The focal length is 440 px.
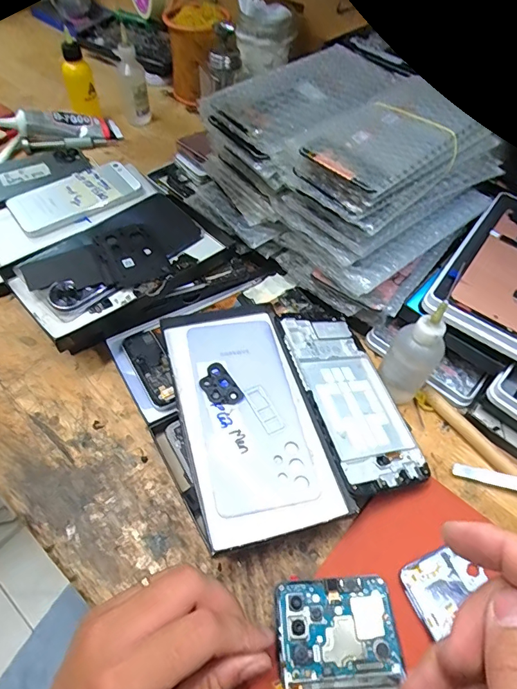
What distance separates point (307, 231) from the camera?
353 millimetres

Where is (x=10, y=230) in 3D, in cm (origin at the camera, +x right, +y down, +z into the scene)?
(-23.3, -10.7, 41.4)

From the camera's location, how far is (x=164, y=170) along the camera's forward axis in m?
0.500

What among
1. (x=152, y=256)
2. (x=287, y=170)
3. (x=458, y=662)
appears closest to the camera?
(x=458, y=662)

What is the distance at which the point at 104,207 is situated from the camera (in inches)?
16.69

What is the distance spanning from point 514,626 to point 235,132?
344 millimetres

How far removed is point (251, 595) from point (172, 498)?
0.082 meters

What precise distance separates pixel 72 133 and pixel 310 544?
20.25 inches

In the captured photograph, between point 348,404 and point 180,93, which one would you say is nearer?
point 348,404

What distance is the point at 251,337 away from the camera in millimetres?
366

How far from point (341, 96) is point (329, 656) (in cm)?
40.4

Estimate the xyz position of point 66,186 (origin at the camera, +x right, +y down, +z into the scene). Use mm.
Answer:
(-187, -155, 429)

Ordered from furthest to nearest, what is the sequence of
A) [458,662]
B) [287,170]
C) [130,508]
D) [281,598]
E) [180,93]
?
[180,93], [287,170], [130,508], [281,598], [458,662]

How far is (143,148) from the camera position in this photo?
21.32 inches

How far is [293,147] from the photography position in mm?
327

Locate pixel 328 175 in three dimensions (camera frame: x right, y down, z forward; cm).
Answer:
(5.0, -12.2, 31.6)

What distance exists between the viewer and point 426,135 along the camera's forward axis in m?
0.329

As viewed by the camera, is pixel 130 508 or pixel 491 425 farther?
pixel 491 425

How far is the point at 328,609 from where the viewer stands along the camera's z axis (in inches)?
10.36

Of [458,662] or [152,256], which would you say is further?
[152,256]

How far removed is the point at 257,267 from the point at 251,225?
47mm

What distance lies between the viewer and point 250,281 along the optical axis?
416 mm

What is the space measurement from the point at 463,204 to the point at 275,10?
0.300 metres
